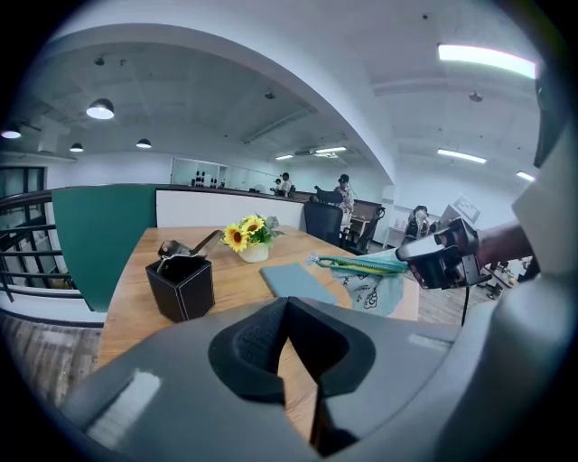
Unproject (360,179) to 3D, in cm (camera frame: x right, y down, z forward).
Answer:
(256.5, -184.3, 441.1)

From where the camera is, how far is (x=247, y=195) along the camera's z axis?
0.876 m

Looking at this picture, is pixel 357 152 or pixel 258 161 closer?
pixel 357 152

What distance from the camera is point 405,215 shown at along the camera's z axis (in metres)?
3.459

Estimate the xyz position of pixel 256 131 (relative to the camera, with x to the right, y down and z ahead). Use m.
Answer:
(-1.160, -3.542, 4.174)

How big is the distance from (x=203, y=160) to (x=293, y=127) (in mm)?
3372

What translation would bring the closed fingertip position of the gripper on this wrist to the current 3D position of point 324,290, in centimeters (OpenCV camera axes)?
(9.8, 12.7, 27.3)

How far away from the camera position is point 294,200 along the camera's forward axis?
3.870ft

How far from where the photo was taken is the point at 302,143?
4.720 metres

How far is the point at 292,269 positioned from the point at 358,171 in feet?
17.158

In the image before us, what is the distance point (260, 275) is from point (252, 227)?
0.521 feet

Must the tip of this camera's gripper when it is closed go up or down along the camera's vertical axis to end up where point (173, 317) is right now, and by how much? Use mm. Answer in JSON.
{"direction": "down", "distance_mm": 104}

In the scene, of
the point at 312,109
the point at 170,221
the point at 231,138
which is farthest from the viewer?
the point at 231,138

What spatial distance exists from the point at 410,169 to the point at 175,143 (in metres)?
7.619

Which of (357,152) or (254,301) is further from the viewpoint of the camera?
(357,152)

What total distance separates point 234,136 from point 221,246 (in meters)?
5.773

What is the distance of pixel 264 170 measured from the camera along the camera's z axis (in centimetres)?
601.4

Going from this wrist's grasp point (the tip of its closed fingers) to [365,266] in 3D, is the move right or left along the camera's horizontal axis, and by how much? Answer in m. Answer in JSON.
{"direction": "right", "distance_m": 0.119}

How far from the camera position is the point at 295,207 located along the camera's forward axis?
1189mm

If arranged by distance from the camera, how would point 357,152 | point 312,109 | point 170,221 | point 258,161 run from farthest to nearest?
point 258,161, point 357,152, point 312,109, point 170,221

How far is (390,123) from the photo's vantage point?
227.5 cm

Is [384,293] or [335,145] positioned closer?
[384,293]

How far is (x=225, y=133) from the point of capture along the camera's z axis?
164.04 inches

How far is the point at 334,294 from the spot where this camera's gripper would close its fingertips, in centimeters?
33.0

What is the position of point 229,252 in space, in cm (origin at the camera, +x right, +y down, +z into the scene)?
(-23.7, 8.8, 51.4)

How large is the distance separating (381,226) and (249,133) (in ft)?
18.617

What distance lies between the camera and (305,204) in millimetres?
1234
